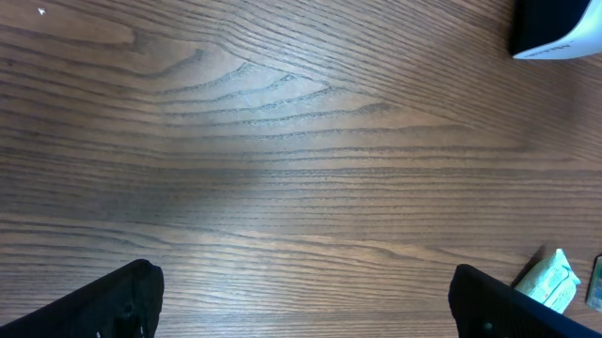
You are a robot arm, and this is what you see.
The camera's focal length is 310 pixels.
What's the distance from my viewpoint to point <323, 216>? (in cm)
I'd estimate 25.2 centimetres.
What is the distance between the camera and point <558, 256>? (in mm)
344 millimetres from the camera.
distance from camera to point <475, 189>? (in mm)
It's roughly 302 millimetres from the lens.
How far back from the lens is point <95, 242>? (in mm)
The depth is 201 millimetres.
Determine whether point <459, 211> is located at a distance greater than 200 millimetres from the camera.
Yes
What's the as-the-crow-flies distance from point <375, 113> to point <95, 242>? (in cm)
Somewhere around 22.2 centimetres.
